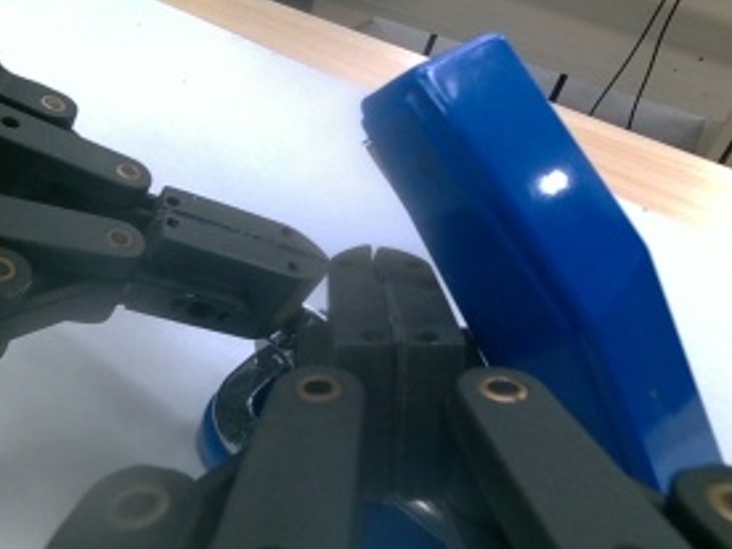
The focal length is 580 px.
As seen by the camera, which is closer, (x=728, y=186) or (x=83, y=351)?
(x=83, y=351)

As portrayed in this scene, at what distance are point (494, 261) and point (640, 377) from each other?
23mm

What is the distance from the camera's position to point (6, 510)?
0.131m

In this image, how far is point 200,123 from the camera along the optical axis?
256mm

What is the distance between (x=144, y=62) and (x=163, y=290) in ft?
0.737

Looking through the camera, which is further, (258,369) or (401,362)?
(258,369)

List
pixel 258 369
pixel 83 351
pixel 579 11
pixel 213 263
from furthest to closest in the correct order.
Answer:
1. pixel 579 11
2. pixel 83 351
3. pixel 258 369
4. pixel 213 263

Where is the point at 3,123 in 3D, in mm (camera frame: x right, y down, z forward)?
(-70, -29, 105)

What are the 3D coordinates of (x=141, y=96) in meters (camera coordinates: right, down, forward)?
(-0.108, -0.086, 0.267)

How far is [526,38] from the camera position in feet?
4.225

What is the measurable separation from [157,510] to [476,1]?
1421 mm

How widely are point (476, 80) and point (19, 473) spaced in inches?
5.47

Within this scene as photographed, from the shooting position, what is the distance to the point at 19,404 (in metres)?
0.150

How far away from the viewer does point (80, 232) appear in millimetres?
98

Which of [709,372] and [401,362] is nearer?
[401,362]

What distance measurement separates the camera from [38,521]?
0.130m

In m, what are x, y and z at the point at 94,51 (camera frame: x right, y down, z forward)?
(-0.147, -0.120, 0.297)

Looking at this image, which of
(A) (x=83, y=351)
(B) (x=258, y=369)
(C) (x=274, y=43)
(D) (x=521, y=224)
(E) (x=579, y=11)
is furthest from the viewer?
(E) (x=579, y=11)

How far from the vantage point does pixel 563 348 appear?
74 mm

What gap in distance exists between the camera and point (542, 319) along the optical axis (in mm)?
74

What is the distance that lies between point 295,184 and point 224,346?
0.275ft

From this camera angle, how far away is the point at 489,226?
2.89 inches
